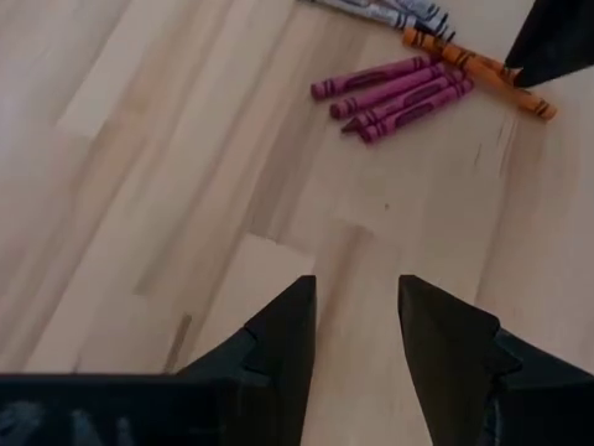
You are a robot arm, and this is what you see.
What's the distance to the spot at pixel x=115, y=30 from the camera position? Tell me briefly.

In camera coordinates, the spot at pixel x=115, y=30 has a depth of 24.8 cm.

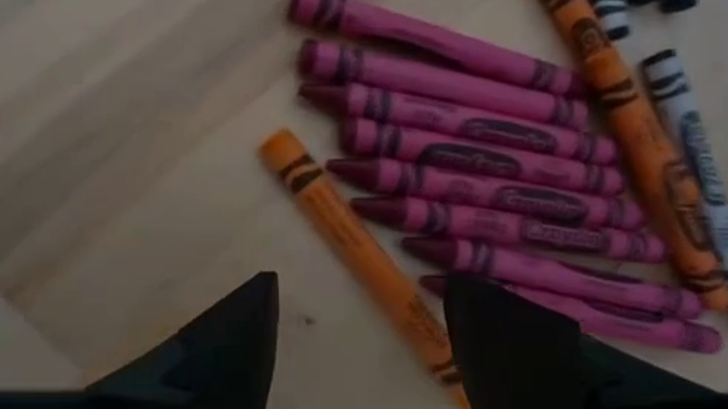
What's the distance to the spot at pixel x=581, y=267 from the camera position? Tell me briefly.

In camera coordinates, the spot at pixel x=581, y=267 has a depth of 13.7 cm.

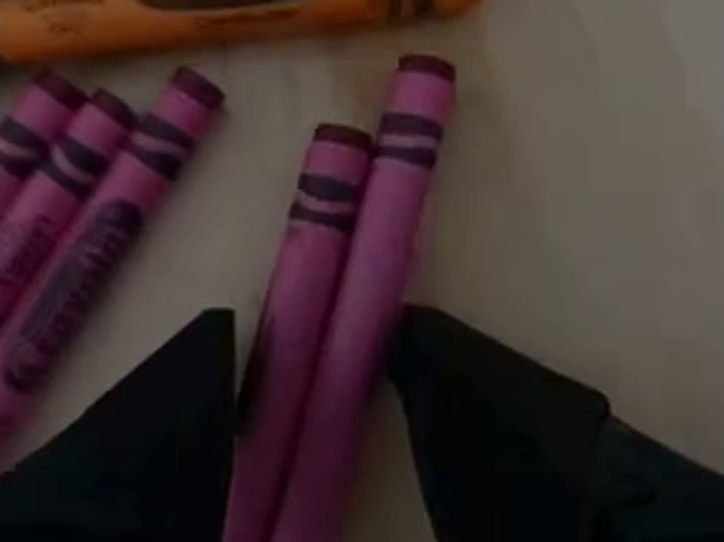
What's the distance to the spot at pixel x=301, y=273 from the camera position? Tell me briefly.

In camera coordinates, the spot at pixel x=301, y=273 has a depth of 10.9 cm.

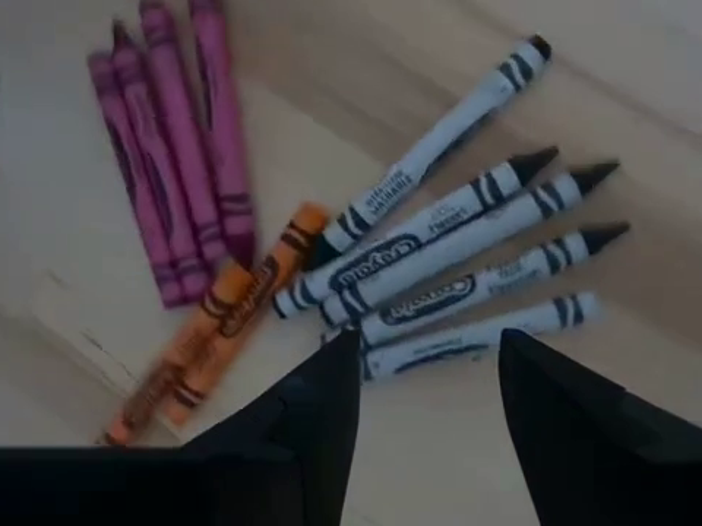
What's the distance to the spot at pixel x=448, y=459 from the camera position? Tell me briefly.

In camera coordinates, the spot at pixel x=448, y=459 has a depth of 14.2 cm.

